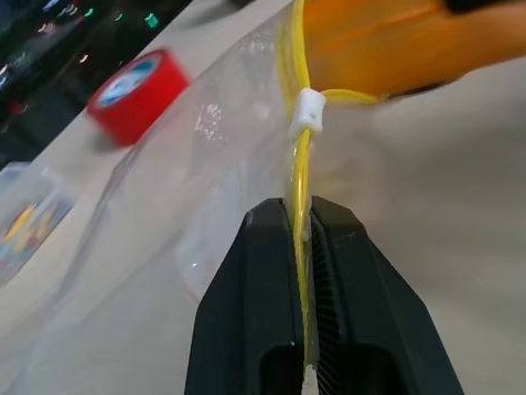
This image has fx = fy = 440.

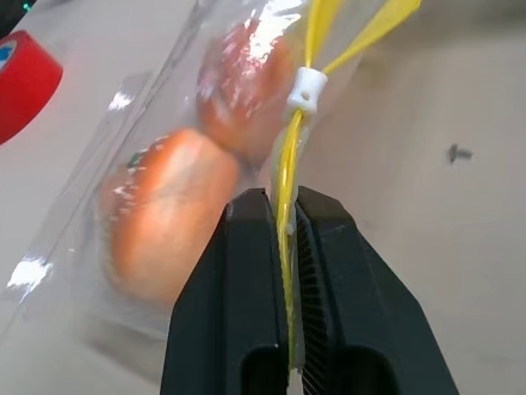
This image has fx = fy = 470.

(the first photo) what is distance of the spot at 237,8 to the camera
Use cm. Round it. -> Approximately 55 centimeters
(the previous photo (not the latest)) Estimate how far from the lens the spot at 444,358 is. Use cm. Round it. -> Approximately 6 centimeters
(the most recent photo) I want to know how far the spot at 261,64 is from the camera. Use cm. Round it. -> Approximately 18 centimeters
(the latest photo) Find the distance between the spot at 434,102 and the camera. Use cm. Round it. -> Approximately 18 centimeters
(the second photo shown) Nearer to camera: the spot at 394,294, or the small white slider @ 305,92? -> The spot at 394,294
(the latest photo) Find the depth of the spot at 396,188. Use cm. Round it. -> Approximately 17 centimeters
